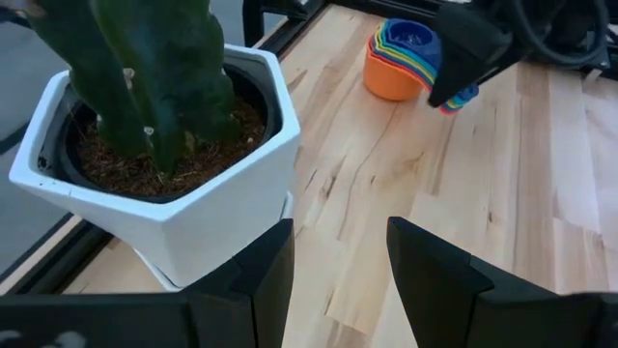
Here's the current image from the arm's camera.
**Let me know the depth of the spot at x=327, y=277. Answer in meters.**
It's roughly 0.267 meters from the lens.

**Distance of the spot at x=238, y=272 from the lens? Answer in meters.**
0.067 meters from the camera.

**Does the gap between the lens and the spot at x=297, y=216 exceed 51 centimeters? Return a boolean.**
False

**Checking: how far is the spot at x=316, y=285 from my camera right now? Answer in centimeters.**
Depth: 26.3 centimeters.

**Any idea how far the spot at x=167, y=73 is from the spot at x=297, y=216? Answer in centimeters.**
~19.0 centimeters

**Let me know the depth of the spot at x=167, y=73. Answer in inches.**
5.6 inches.

